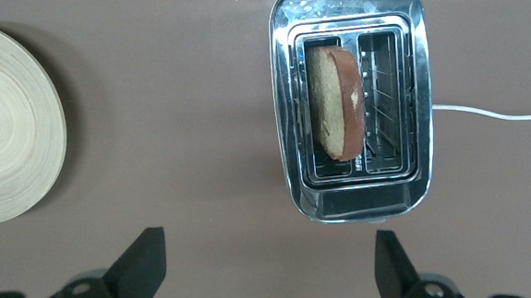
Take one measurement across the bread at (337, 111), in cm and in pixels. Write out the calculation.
True size ≈ 10.3 cm
Endpoints: (332, 46), (341, 160)
Size in pixels = sqrt((341 - 332)^2 + (160 - 46)^2) = 114 px
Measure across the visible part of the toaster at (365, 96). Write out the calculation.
True size ≈ 15.4 cm
Endpoints: (274, 103), (430, 92)
Size in pixels = sqrt((430 - 274)^2 + (103 - 92)^2) = 156 px
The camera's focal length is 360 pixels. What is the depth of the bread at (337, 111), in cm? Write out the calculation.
Depth = focal length * true size / size in pixels = 360 * 10.3 / 114 = 32.5 cm
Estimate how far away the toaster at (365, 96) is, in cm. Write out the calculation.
Depth = focal length * true size / size in pixels = 360 * 15.4 / 156 = 35.5 cm
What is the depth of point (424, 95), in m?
0.352
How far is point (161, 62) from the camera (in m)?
0.525
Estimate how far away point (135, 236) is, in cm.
56.9
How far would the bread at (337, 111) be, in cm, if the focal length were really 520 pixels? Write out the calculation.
Depth = focal length * true size / size in pixels = 520 * 10.3 / 114 = 47.0 cm
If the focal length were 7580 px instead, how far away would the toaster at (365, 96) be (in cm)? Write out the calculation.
Depth = focal length * true size / size in pixels = 7580 * 15.4 / 156 = 748.3 cm
